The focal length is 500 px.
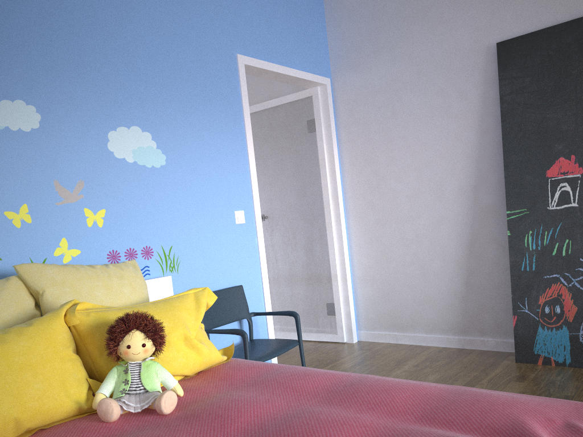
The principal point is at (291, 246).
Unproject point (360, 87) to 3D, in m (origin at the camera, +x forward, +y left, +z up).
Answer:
(3.89, -0.53, 1.22)

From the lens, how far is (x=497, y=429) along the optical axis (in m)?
1.22

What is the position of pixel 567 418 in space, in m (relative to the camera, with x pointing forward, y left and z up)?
(1.27, -0.70, -0.44)

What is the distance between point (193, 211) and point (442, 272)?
1848 millimetres

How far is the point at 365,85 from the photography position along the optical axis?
3.86 meters

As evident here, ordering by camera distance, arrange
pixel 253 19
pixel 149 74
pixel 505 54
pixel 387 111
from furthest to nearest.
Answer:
1. pixel 387 111
2. pixel 253 19
3. pixel 505 54
4. pixel 149 74

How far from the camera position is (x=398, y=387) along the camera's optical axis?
5.14 feet

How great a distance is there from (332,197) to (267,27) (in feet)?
4.43

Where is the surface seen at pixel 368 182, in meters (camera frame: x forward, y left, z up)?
(3.94, -0.60, 0.49)

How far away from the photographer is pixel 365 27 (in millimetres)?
3808

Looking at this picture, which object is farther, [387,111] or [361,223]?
[361,223]

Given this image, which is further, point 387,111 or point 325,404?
point 387,111

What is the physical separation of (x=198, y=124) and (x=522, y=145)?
197 cm

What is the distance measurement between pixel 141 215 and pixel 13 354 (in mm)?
1220

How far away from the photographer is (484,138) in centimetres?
334

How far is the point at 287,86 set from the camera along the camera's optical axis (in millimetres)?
4335

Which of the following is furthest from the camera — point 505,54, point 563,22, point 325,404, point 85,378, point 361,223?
point 361,223

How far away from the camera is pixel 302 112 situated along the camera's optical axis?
13.5 feet

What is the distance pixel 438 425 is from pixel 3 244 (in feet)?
6.02

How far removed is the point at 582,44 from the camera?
9.51 feet

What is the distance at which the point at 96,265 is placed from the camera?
7.11 ft

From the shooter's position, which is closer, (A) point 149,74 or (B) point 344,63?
(A) point 149,74

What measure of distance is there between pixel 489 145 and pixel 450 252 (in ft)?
2.53
